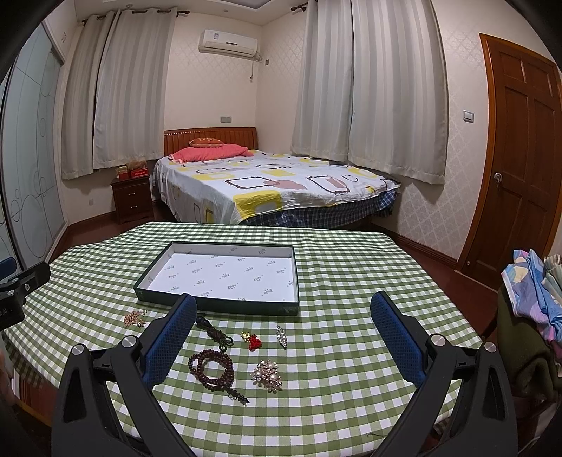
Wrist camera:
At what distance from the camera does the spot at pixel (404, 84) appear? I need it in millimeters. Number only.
1218
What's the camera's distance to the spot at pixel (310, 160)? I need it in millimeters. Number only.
2101
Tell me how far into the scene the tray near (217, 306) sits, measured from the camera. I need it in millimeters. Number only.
356
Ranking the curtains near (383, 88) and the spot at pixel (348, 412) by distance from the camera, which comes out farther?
curtains near (383, 88)
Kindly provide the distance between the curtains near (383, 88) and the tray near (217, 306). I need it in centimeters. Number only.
194.2
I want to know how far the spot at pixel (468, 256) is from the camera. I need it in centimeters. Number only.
123.7
